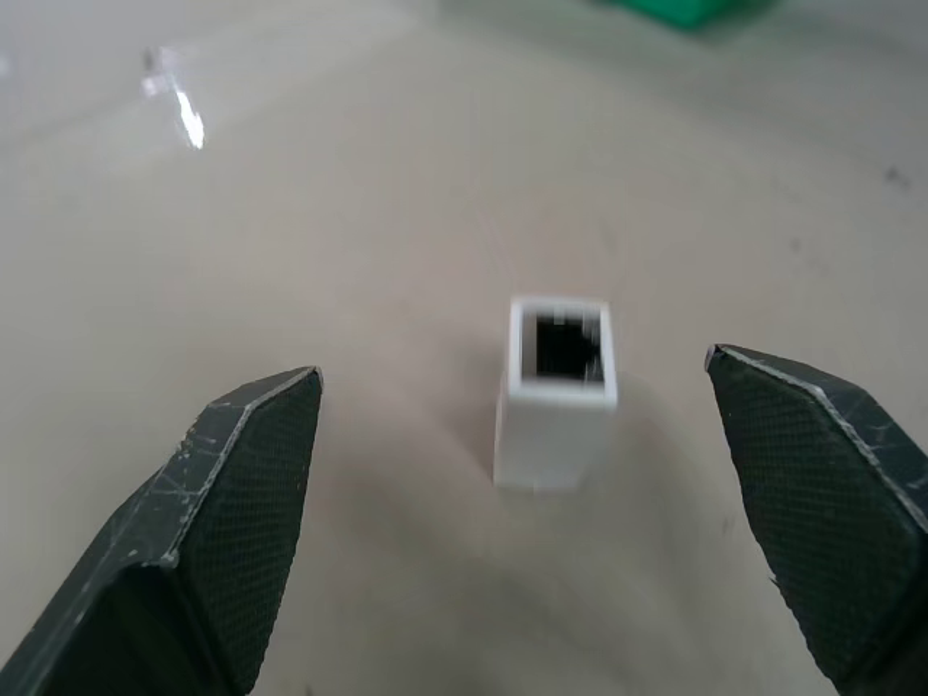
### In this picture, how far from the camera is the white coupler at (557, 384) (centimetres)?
~8.7 cm

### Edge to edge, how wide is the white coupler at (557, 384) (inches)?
~0.7 in

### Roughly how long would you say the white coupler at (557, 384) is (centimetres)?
~3.6 cm

